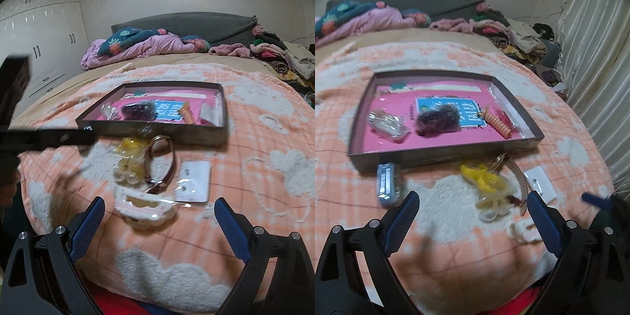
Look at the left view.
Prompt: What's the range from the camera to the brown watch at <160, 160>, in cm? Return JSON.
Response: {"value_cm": 23}

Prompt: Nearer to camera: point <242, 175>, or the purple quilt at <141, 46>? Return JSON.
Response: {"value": "point <242, 175>"}

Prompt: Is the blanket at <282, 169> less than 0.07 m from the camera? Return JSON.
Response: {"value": false}

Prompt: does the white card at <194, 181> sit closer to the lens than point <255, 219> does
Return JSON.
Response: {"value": false}

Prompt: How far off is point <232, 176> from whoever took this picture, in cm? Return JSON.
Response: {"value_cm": 18}

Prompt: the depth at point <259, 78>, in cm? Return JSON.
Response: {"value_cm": 50}

